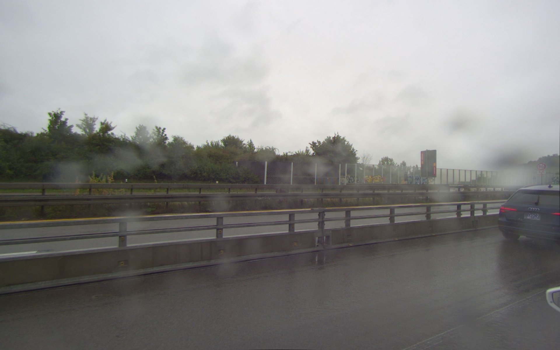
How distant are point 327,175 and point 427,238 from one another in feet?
118

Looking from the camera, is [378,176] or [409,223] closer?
[409,223]

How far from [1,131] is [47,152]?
16.0 ft

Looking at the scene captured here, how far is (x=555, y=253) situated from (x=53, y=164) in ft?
123

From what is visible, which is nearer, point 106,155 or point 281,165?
point 106,155

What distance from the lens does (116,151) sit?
33.9 meters

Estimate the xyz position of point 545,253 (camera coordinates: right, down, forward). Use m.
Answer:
(5.28, 1.46, 5.76)

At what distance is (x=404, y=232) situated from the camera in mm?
7271

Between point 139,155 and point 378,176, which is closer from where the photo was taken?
point 139,155

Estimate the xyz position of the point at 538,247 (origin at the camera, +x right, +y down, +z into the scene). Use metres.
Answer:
(5.25, 1.38, 5.88)

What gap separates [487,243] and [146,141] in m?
36.5

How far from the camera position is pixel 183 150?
123 feet

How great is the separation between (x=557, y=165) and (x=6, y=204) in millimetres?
41598

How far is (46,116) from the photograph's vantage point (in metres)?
31.8

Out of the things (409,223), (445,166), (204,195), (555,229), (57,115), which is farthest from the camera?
(445,166)

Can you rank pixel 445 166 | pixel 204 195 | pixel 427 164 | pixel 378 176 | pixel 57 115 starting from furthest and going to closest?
1. pixel 445 166
2. pixel 378 176
3. pixel 57 115
4. pixel 427 164
5. pixel 204 195

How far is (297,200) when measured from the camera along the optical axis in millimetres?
14755

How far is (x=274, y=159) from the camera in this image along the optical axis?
132ft

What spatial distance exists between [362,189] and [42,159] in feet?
105

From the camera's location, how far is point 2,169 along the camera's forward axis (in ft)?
89.8

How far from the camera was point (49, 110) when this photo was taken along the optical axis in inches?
1225

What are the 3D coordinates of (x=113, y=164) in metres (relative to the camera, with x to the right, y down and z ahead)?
(-19.07, -1.39, 32.50)

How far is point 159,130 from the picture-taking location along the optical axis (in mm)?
36968
